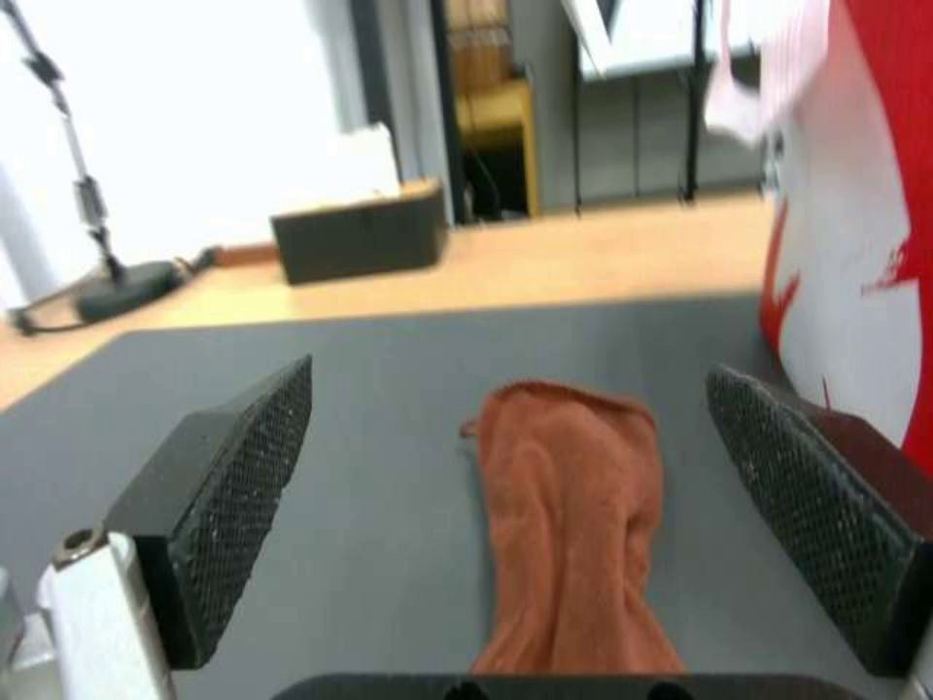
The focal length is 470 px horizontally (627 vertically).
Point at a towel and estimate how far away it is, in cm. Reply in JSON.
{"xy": [573, 506], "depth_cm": 22.8}
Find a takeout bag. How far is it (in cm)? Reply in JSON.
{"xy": [855, 243], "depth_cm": 21.5}
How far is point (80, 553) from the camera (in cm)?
6.6
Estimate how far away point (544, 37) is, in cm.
236.6
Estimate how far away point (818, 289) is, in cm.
25.1
